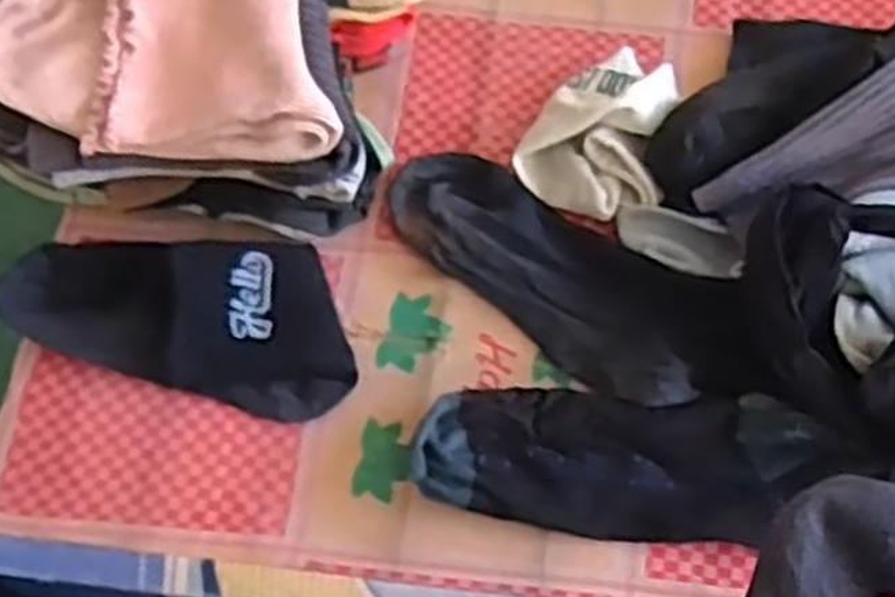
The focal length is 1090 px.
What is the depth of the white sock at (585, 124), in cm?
58.1
